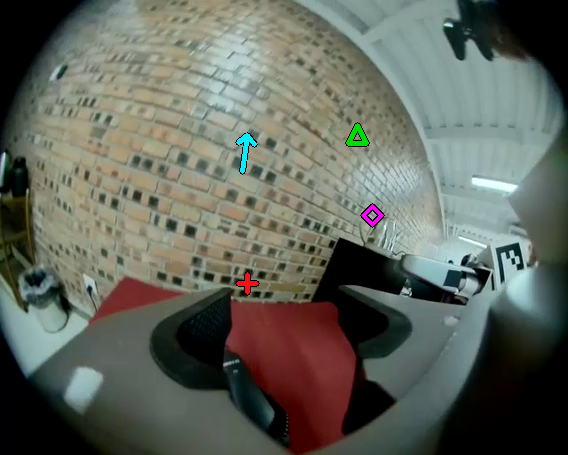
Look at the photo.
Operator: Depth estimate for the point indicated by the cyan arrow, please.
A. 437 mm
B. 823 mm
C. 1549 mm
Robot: A
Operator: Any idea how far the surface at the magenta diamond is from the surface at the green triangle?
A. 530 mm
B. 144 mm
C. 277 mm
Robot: A
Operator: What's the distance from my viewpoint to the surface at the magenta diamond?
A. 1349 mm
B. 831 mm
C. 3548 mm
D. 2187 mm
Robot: B
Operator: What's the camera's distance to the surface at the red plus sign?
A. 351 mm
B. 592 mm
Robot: B
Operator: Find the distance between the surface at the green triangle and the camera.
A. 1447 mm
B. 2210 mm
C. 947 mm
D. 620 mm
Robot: D
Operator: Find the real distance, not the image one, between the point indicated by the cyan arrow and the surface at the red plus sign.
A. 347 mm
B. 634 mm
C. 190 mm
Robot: B
